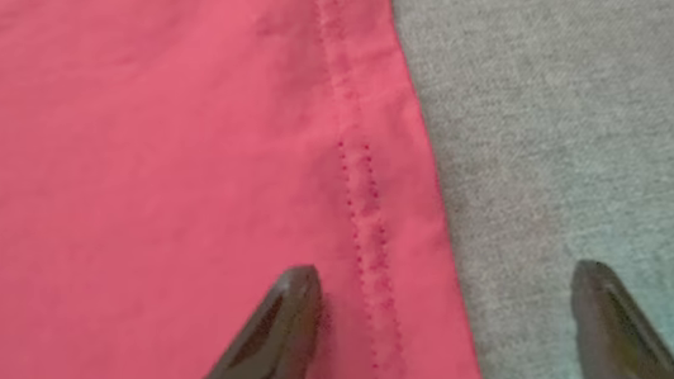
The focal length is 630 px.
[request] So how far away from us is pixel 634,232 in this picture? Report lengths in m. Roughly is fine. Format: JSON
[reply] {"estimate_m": 0.11}
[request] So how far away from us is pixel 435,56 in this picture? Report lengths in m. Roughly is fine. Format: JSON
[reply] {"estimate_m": 0.14}
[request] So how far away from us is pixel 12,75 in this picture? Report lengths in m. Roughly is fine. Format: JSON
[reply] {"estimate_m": 0.16}
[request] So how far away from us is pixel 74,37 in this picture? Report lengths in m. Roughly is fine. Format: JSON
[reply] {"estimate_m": 0.16}
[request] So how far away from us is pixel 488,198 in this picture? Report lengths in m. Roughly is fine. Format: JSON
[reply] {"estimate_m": 0.11}
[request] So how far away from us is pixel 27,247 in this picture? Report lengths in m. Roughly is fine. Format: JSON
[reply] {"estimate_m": 0.13}
